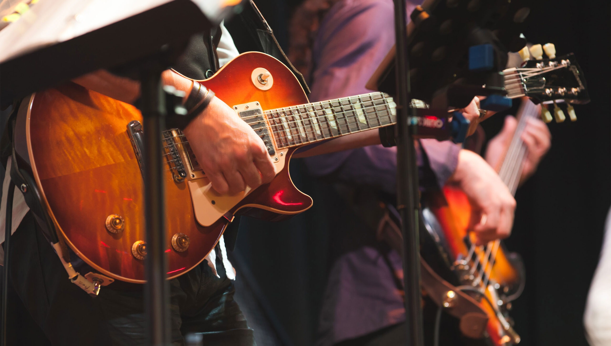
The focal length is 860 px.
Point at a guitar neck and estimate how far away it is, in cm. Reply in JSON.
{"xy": [341, 116], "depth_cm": 161.1}
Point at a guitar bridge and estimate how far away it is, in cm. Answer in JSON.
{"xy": [174, 154], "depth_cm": 141.4}
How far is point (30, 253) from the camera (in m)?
1.32
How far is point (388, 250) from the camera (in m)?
1.98
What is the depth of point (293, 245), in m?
2.23
